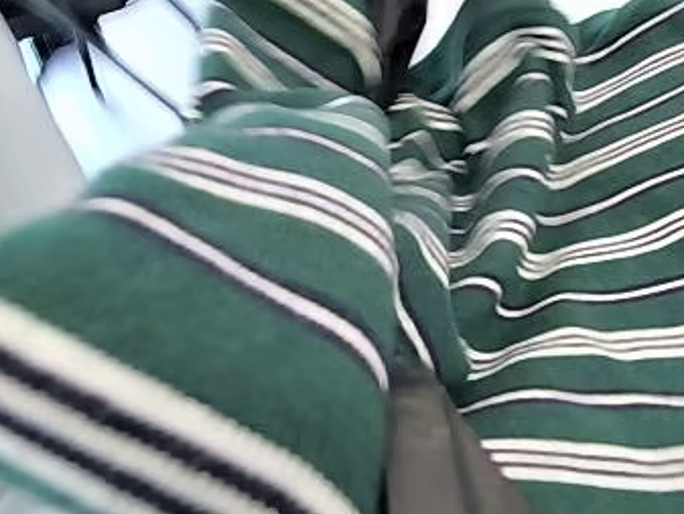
Q1. distance camera the spot at pixel (364, 305)
[m] Leave out the unit.
A1. 0.071

Q2. depth check: the spot at pixel (559, 411) beyond the spot at pixel (352, 368)? Return a boolean.
A2. true

Q3. Compared to the spot at pixel (362, 464), how much farther from the lens is the spot at pixel (228, 33)? [m] Leave out the unit.
A3. 0.093

Q4. Who is nearer to the camera, the spot at pixel (445, 490) or the spot at pixel (601, 435)?
A4. spot at pixel (445, 490)

